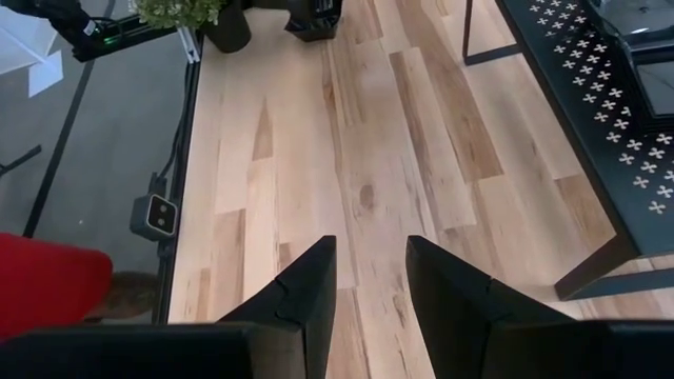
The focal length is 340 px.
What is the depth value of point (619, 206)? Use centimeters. 18.8 cm
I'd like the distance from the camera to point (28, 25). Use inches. 96.5 in
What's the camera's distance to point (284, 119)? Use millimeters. 489 mm
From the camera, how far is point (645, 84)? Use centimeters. 19.3 cm
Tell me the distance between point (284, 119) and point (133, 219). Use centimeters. 23.1 cm
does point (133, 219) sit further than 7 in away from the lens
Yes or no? yes
